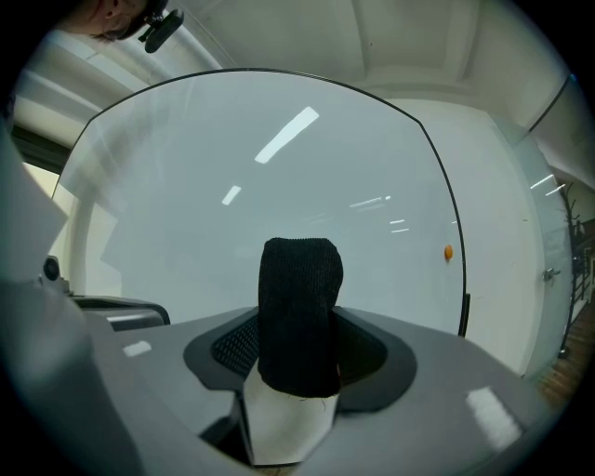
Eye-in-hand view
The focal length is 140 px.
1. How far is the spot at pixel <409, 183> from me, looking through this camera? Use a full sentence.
The spot at pixel <409, 183> has a depth from the camera of 24 inches.
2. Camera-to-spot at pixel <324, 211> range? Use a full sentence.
Looking through the camera, the spot at pixel <324, 211> is about 21 inches away.
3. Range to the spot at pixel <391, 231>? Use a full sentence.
In this image, the depth of the spot at pixel <391, 231> is roughly 22 inches.
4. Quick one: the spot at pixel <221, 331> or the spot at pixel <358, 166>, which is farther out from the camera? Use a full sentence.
Measured from the camera, the farther of the spot at pixel <358, 166> and the spot at pixel <221, 331> is the spot at pixel <358, 166>.
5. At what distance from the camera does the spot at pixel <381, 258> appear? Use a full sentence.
Relative to the camera, the spot at pixel <381, 258> sits at a depth of 22 inches.
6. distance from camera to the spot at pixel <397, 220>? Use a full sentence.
From the lens, the spot at pixel <397, 220> is about 23 inches away.
